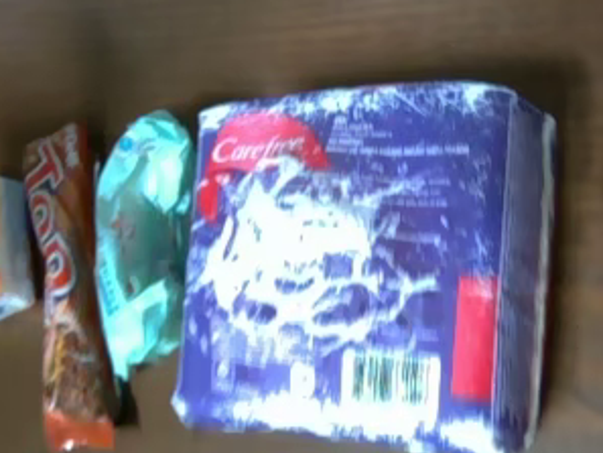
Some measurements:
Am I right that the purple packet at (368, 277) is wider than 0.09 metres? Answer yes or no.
Yes

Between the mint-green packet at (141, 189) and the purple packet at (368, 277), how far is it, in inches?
5.3 inches

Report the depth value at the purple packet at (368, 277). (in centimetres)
20.8 centimetres

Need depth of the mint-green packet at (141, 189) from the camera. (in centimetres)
29.1 centimetres

